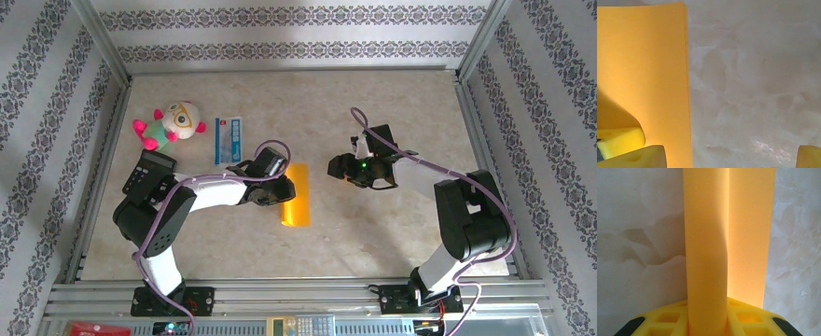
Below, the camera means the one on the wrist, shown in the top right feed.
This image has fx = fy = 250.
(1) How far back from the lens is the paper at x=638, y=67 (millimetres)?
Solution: 195 mm
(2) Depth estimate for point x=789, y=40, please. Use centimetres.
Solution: 11.7 cm
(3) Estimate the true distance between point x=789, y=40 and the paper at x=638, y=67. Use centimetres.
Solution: 12.1 cm
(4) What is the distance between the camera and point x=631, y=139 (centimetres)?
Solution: 19.5 cm
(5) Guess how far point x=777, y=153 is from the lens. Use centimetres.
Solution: 13.4 cm
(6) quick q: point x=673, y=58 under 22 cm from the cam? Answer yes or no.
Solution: yes
